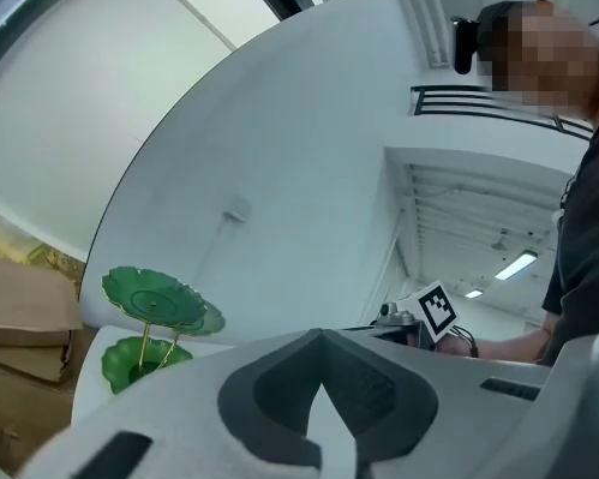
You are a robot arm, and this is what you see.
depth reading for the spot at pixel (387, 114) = 1.33 m
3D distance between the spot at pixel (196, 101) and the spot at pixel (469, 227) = 3.11 m
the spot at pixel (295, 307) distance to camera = 1.07 m
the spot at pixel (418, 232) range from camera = 2.83 m
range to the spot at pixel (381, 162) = 1.43 m
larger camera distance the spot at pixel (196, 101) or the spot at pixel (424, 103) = the spot at pixel (424, 103)
